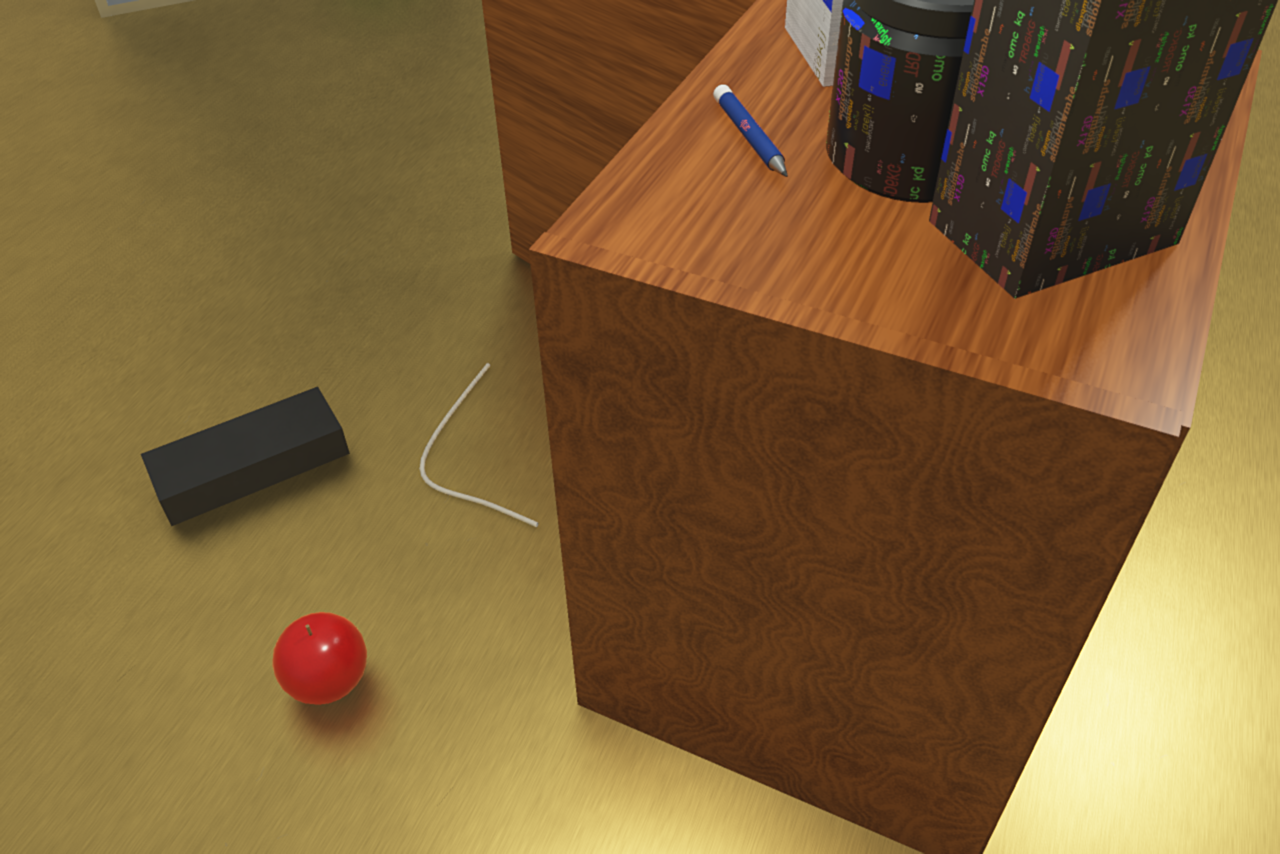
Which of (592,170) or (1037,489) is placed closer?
(1037,489)

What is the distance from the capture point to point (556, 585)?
874mm

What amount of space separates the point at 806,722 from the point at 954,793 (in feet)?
0.310

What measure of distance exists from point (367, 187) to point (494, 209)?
0.518 ft

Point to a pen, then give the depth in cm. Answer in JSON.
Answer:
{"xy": [750, 130], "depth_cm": 56.5}

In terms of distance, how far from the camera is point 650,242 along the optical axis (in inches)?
20.24

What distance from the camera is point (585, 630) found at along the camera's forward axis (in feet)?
2.372

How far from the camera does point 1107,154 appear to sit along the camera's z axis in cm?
44.2

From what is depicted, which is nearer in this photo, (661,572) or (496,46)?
(661,572)

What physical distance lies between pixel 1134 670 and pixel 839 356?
488 mm

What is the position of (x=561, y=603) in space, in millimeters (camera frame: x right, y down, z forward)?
(-61, 138, 862)

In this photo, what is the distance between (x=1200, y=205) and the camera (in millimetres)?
528

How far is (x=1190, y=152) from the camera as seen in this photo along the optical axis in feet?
1.522

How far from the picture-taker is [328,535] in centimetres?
91.3

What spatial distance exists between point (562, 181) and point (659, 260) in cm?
56.2

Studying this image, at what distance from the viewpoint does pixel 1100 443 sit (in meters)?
0.440

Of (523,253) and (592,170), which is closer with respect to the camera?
(592,170)

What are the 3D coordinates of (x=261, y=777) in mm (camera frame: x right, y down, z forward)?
(-261, 242, 764)
